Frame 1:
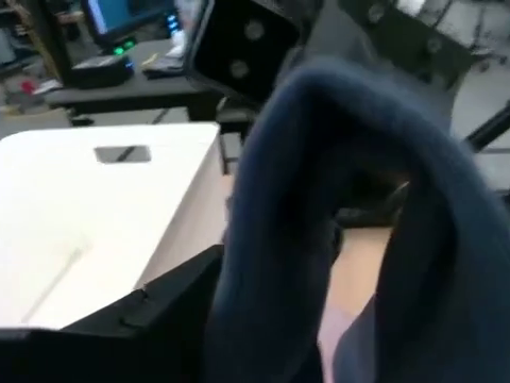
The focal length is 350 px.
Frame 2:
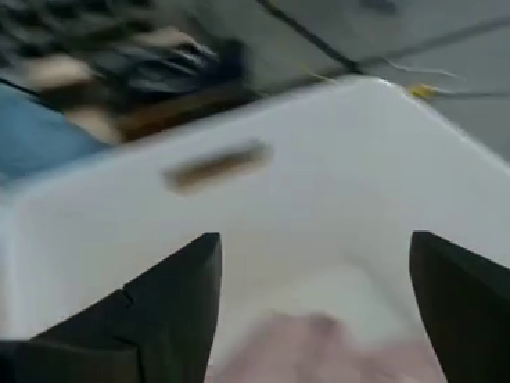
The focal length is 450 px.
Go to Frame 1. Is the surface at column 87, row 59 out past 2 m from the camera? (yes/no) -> No.
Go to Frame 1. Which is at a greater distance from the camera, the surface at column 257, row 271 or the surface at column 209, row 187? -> The surface at column 209, row 187 is more distant.
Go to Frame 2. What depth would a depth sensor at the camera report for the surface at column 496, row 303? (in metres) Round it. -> Depth: 0.07 m.
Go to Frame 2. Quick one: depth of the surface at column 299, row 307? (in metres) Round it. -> 0.46 m or so.
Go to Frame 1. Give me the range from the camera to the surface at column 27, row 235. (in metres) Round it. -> Around 0.50 m.
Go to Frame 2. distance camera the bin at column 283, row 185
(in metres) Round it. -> About 0.39 m from the camera.
